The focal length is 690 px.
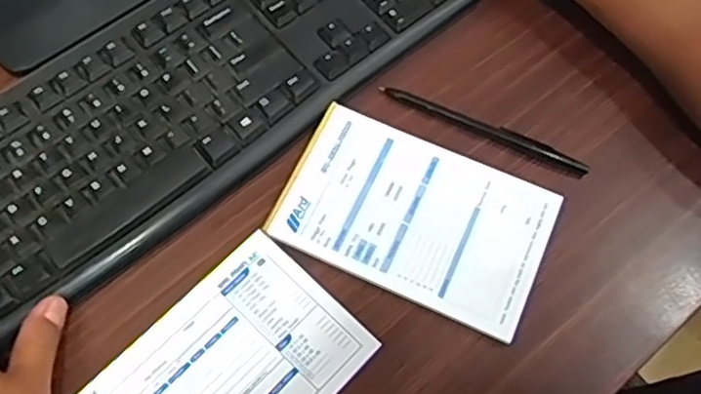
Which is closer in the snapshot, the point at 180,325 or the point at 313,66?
the point at 180,325

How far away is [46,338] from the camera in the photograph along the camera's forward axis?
1.276 ft

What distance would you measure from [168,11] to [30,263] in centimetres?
19.9

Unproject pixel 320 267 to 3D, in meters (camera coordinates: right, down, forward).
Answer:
(-0.019, 0.045, 0.434)

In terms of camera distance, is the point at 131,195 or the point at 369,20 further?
the point at 369,20

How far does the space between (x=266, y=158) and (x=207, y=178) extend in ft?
0.133

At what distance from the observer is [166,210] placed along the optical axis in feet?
1.445

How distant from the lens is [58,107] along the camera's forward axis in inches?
18.08

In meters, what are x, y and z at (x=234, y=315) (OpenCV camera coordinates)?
(-0.071, 0.073, 0.421)

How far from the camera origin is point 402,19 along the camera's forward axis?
501 mm

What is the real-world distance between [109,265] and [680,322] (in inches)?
14.20

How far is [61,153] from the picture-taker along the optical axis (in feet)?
1.461

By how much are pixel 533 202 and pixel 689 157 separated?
12.2 cm

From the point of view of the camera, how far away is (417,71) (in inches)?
19.66

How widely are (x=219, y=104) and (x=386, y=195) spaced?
0.128 meters

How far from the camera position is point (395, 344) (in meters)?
0.415

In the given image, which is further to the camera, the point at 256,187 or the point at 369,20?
the point at 369,20

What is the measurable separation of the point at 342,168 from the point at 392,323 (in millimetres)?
109

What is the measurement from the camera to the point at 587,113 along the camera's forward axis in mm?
493

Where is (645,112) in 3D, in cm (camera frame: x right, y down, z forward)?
(21.1, -6.0, 49.0)

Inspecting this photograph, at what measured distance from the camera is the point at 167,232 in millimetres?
438
